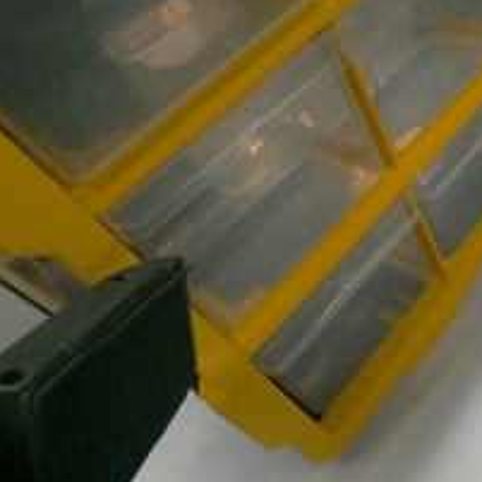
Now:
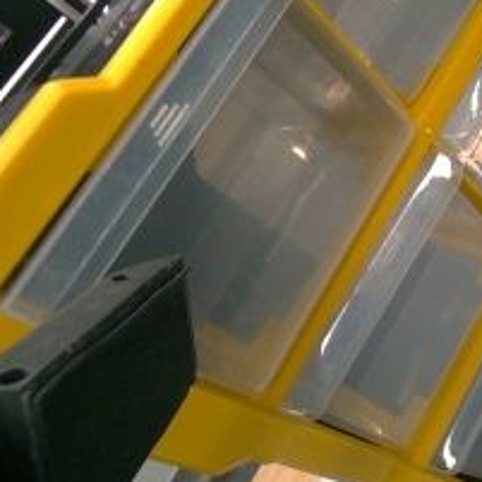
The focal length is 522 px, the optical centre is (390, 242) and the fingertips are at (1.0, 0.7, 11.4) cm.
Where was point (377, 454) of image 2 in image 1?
[198, 318]
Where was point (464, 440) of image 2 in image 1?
[287, 350]
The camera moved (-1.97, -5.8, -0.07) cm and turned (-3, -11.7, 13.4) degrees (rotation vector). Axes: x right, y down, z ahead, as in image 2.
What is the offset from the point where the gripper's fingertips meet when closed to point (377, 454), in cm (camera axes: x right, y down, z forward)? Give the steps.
Match in image 1: (198, 318)
Lens distortion: small
With the camera's turn undone = (198, 318) rotated by (3, 11.7, -13.4) degrees = (330, 315)
Shift in y = 315 - 454 = -139 px
Pixels from centre = 315 - 242 = 73 px
Depth = (focal length * move down - pixels from centre * move ahead) / shift = (522 * (-5.8) - 73 * (-0.07)) / (-139) = (-3027.6 - (-5.11)) / (-139) = -3022.49 / (-139) = 21.7 cm
Right of the camera = (x - centre x) * depth / focal length = (377 - 390) * 21.7 / 522 = -0.5 cm
Down from the camera = (y - centre y) * depth / focal length = (454 - 242) * 21.7 / 522 = 8.8 cm
Offset = (right, down, depth) - fingertips = (-0.5, 8.8, 21.7) - (1.0, 0.7, 11.4) = (-1.5, 8.1, 10.3) cm
Between the fingers? no
